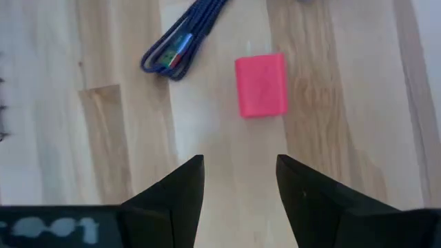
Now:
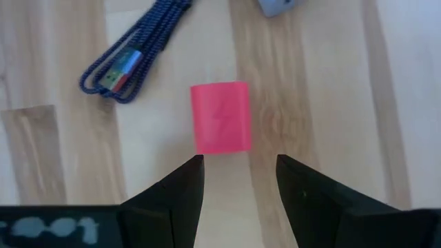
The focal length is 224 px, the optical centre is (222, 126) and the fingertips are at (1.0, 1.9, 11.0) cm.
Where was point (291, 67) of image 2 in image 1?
[322, 44]
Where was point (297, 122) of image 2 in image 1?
[329, 92]
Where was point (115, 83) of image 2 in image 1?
[172, 61]
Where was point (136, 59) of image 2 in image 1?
[188, 40]
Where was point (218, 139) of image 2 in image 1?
[259, 105]
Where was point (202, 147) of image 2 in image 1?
[244, 112]
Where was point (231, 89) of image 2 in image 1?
[270, 61]
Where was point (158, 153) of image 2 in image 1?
[205, 123]
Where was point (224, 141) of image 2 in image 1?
[264, 107]
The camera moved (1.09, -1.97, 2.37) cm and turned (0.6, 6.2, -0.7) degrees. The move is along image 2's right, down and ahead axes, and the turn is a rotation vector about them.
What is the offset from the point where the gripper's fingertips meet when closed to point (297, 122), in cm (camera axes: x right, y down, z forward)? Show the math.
In image 1: (329, 92)
Lens distortion: small
Without the rotation = (329, 92) rotated by (-0.6, -6.2, 0.7) degrees = (301, 97)
Parallax in y = 97 − 122 = -25 px
Pixels from centre = 97 − 126 = -29 px
Depth = (focal length × move down − pixels from centre × move ahead) / parallax = (224 × (-1.97) − (-29) × 2.37) / (-25) = (-441.28 − (-68.73)) / (-25) = -372.55 / (-25) = 14.9 cm
Right of the camera = (x − centre x) × depth / focal length = (297 − 222) × 14.9 / 224 = 5.0 cm
Down from the camera = (y − centre y) × depth / focal length = (122 − 126) × 14.9 / 224 = -0.3 cm
From the fingertips = (right, down, depth) − fingertips = (5.0, -0.3, 14.9) − (1.0, 1.9, 11.0) = (4.0, -2.2, 3.9) cm
Between the fingers? no
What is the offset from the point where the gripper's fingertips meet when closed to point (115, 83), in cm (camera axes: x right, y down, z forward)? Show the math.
In image 1: (172, 61)
Lens distortion: small
Without the rotation = (172, 61) rotated by (-0.6, -6.2, 0.7) degrees = (147, 61)
Parallax in x = 147 − 115 = 32 px
Pixels from centre = 147 − 222 = -75 px
Depth = (focal length × move right − pixels from centre × move ahead) / parallax = (224 × 1.09 − (-75) × 2.37) / 32 = (244.16 − (-177.75)) / 32 = 421.91 / 32 = 13.2 cm
Right of the camera = (x − centre x) × depth / focal length = (115 − 222) × 13.2 / 224 = -6.3 cm
Down from the camera = (y − centre y) × depth / focal length = (83 − 126) × 13.2 / 224 = -2.5 cm
From the fingertips = (right, down, depth) − fingertips = (-6.3, -2.5, 13.2) − (1.0, 1.9, 11.0) = (-7.3, -4.4, 2.2) cm
Between the fingers? no
